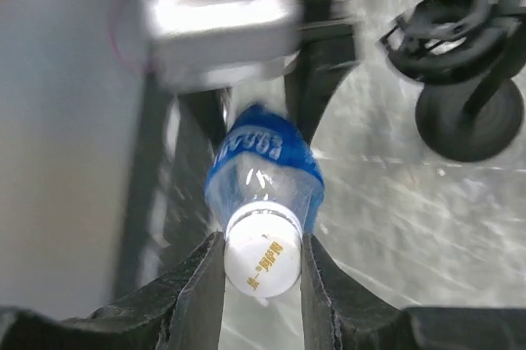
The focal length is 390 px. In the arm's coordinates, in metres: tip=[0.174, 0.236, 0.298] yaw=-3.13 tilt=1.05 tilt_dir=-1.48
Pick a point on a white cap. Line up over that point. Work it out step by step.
White cap: at (263, 262)
Where the gripper would land: (262, 244)
Error right in the picture ≈ 0.001 m
Error up in the picture ≈ -0.007 m
Picture right, in the arm's axes = (cos(yaw), sin(yaw)) = (cos(-3.13), sin(-3.13)) = (-1.000, -0.012)
Picture up, in the arm's axes = (-sin(yaw), cos(yaw)) = (0.012, -1.000)
Move = error right * picture right + error up * picture up = 0.001 * (-1.000, -0.012) + (-0.007) * (0.012, -1.000) = (-0.001, 0.007) m
Target = tip + move = (0.174, 0.236) + (-0.001, 0.007) = (0.173, 0.243) m
Length of the move = sqrt((-0.001)^2 + 0.007^2) = 0.007 m
Lined up to begin with (within 0.02 m)? 0.007 < 0.02, so yes
